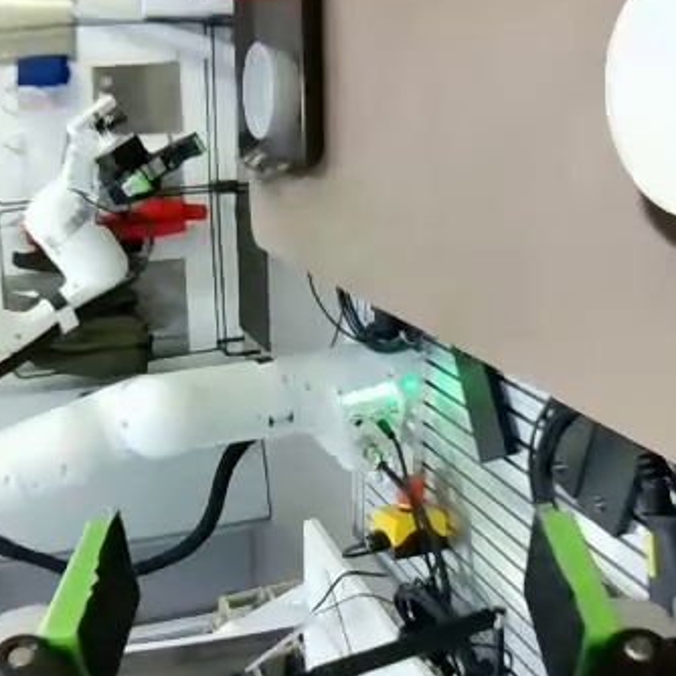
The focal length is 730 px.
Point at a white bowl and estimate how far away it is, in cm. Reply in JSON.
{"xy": [272, 75], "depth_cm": 80.1}
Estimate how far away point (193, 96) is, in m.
4.140
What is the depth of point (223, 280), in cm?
396.8
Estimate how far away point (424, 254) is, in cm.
63.0
